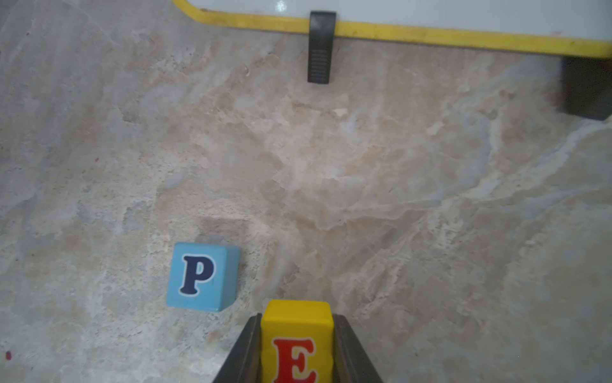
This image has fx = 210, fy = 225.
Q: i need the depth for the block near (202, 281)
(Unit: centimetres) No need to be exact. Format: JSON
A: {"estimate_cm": 11}
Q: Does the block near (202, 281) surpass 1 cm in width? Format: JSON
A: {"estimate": true}
